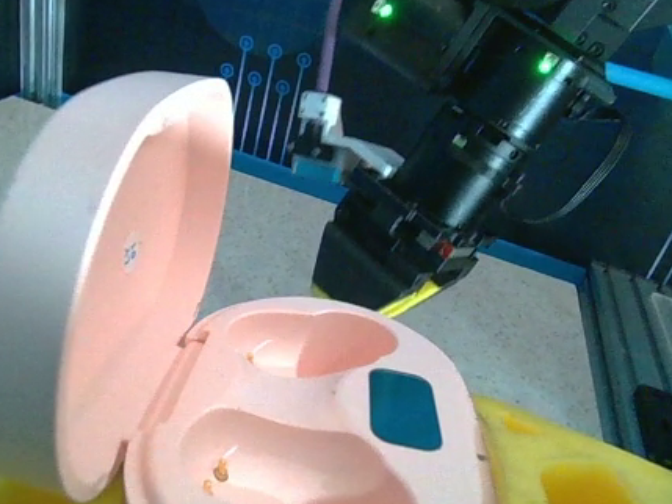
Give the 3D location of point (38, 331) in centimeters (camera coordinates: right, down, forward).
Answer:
(-2.3, 0.6, 4.6)

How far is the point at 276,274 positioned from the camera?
54.4cm

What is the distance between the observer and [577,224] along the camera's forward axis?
0.695 m

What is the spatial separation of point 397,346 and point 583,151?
63.3cm

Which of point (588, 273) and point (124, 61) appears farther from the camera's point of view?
point (124, 61)

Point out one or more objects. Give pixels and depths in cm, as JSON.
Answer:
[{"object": "pink charging case", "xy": [320, 462], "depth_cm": 6.8}]

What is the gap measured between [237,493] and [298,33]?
670mm

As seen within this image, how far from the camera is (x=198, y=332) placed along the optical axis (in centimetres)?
8.6

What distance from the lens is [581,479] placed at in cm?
7.0

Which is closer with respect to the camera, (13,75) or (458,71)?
(458,71)

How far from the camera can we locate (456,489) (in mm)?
64

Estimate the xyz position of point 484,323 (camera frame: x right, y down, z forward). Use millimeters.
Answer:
(132, 63, 559)

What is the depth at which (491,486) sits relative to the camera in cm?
6.7

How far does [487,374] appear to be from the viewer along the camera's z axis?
0.498 meters

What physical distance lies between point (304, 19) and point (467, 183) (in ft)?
1.389

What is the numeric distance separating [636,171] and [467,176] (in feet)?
1.360

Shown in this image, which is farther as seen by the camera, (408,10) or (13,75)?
(13,75)

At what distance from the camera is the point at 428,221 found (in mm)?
318
